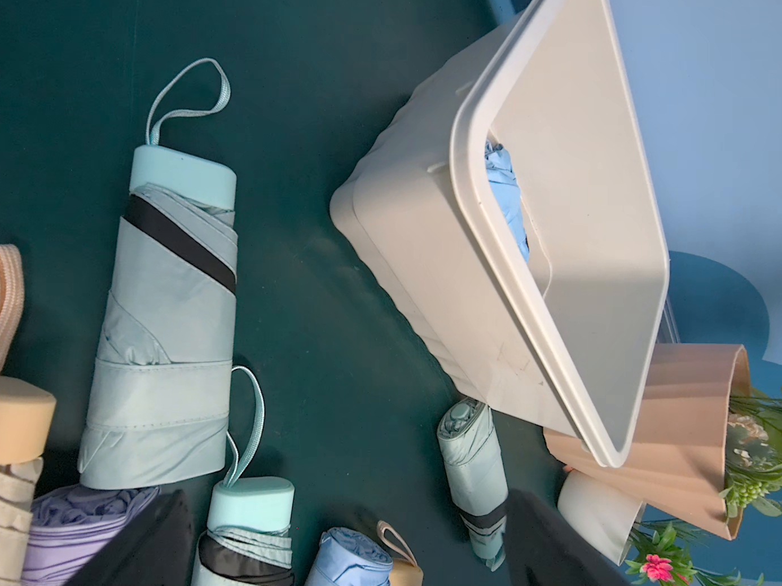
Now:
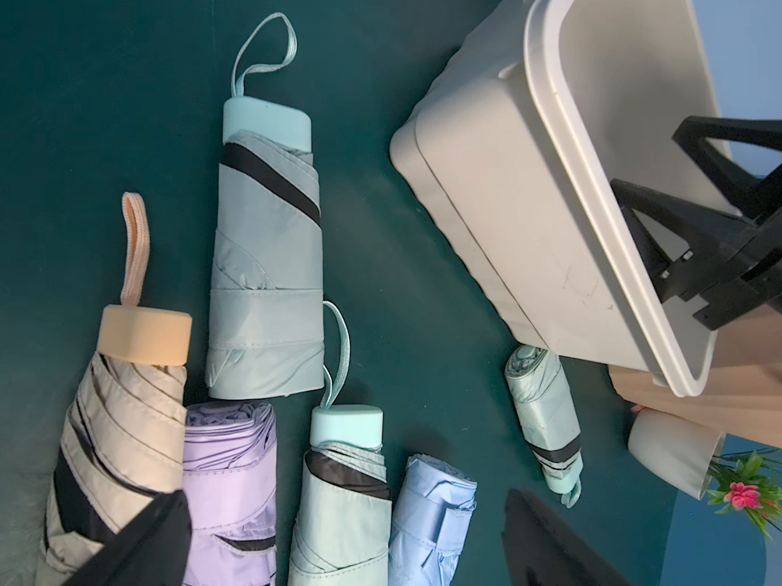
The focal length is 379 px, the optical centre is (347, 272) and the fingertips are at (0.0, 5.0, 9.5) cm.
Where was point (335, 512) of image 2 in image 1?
out of view
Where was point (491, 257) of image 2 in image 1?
[431, 321]
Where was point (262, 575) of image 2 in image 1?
out of view
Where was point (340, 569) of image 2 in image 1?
out of view
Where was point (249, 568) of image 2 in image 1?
out of view
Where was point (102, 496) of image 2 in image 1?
out of view
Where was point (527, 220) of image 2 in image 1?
[461, 299]
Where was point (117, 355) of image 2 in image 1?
out of view
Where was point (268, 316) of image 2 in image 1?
[159, 393]
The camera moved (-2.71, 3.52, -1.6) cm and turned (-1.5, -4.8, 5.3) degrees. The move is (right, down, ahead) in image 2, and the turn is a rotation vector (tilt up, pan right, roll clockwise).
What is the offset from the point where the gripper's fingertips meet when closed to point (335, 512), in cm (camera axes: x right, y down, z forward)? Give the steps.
Match in image 1: out of view, so can't triangulate
Depth by eye: about 23.7 cm
Right of the camera: about -0.7 cm
Down from the camera: about 13.9 cm
Offset = (right, down, depth) - fingertips = (-0.7, 13.9, 23.7) - (0.0, 5.0, 9.5) = (-0.7, 8.9, 14.2) cm
Between the fingers? no
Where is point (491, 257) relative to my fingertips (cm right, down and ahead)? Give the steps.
Match in image 1: (431, 321)
Lens distortion: small, but non-square pixels can throw off triangulation
Depth by eye: about 30.6 cm
Right of the camera = (x - centre x) * depth / focal length = (491 - 347) * 30.6 / 379 = 11.6 cm
Down from the camera = (y - centre y) * depth / focal length = (257 - 272) * 30.6 / 379 = -1.2 cm
Offset = (right, down, depth) - fingertips = (11.6, -1.2, 30.6) - (0.0, 5.0, 9.5) = (11.6, -6.2, 21.1) cm
Between the fingers? no
